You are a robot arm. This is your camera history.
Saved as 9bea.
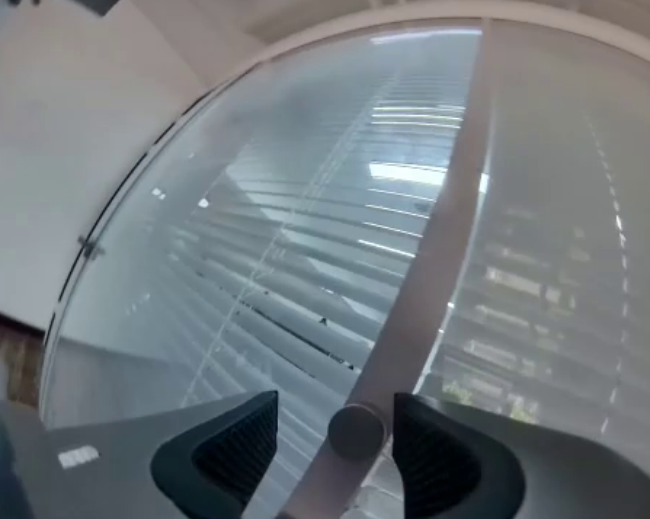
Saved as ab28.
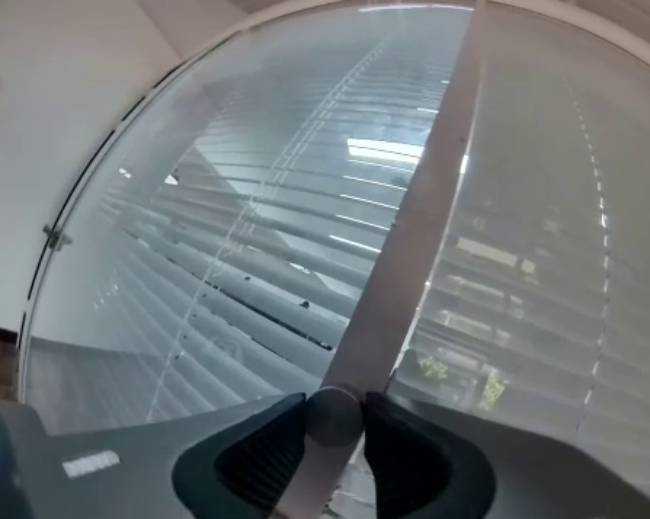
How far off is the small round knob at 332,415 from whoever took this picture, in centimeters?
9.3 cm
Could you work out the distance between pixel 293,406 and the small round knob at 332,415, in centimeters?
2.3 cm
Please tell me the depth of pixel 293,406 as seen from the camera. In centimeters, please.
8.4 cm
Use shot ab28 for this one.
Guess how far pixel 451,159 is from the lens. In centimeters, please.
13.3 cm
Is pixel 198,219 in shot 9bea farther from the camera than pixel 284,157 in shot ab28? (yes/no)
Yes
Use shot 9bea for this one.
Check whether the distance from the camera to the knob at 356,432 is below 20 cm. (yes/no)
Yes
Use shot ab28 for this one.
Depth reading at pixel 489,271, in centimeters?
13.5 cm
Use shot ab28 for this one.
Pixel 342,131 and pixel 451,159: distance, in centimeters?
14.4 cm
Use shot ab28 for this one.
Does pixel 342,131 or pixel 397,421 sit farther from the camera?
Pixel 342,131
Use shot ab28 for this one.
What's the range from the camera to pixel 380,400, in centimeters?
8.4 cm
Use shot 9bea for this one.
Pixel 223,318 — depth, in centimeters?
22.3 cm
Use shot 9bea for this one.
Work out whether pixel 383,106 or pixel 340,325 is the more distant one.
Pixel 383,106
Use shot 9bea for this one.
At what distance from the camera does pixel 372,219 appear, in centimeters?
20.5 cm
